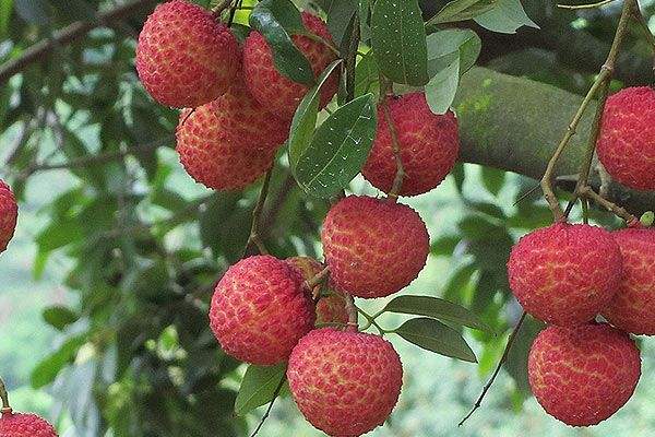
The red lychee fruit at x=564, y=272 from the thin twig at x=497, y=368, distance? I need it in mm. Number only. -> 61
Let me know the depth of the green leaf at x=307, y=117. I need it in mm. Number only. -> 539
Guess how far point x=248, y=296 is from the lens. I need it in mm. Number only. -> 555
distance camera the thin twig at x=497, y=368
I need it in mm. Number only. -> 590
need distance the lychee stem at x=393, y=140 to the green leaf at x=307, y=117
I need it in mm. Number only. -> 27
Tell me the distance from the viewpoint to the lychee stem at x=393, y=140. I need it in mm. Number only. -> 544
